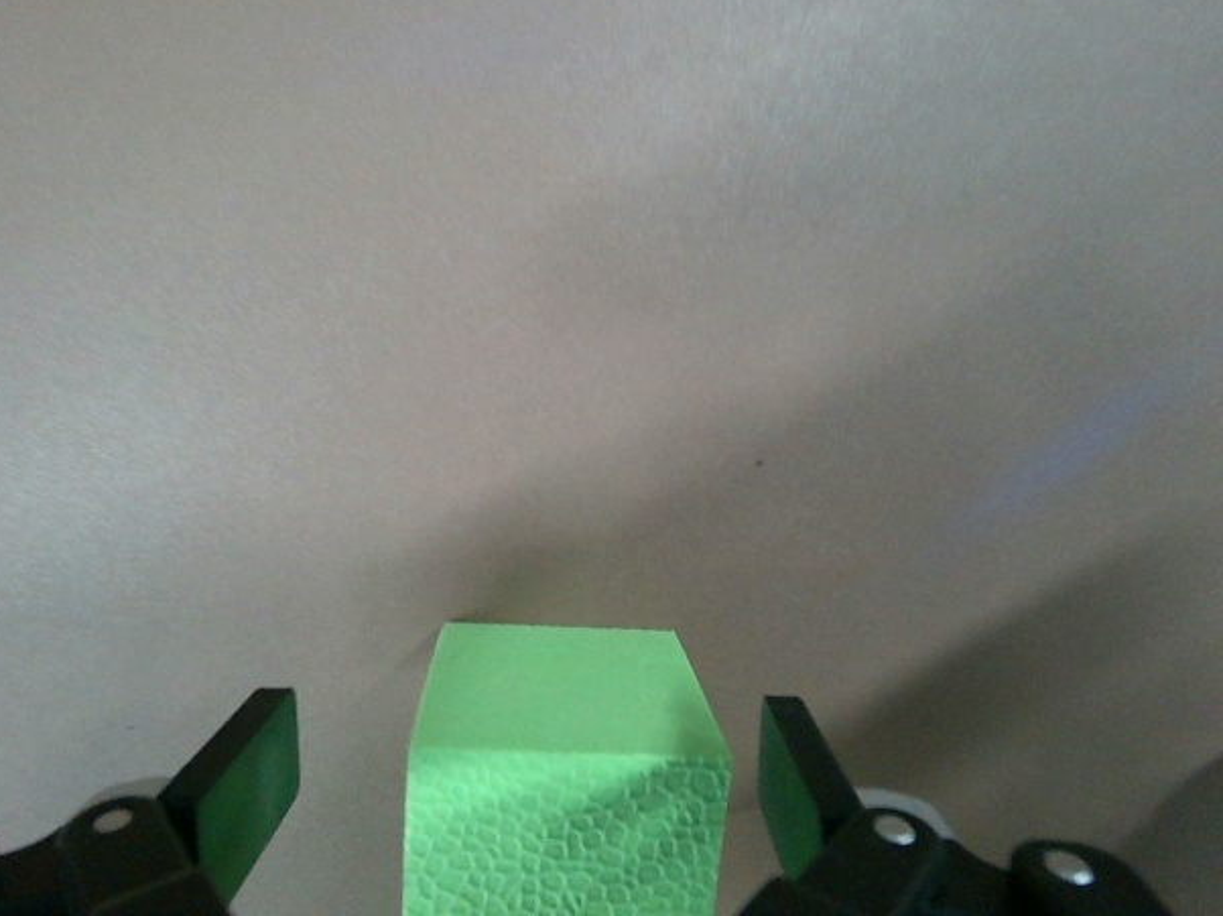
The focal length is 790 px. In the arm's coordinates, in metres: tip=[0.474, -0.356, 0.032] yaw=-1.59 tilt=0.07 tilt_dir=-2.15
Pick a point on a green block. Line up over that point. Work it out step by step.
Green block: pixel (569, 778)
Going straight down, the gripper lands at: (529, 734)
Error right in the image ≈ 0.007 m
Error up in the image ≈ 0.003 m
Image right, in the arm's axes = (cos(yaw), sin(yaw)) = (cos(-1.59), sin(-1.59)) = (-0.019, -1.000)
Image up, in the arm's axes = (-sin(yaw), cos(yaw)) = (1.000, -0.019)
Move = error right × image right + error up × image up = 0.007 × (-0.019, -1.000) + 0.003 × (1.000, -0.019) = (0.003, -0.007) m
New position = tip + move = (0.474, -0.356) + (0.003, -0.007) = (0.477, -0.363) m
Length of the move = √(0.003² + (-0.007)²) = 0.008 m
Lined up to begin with (within 0.02 m)? 0.008 < 0.02, so yes
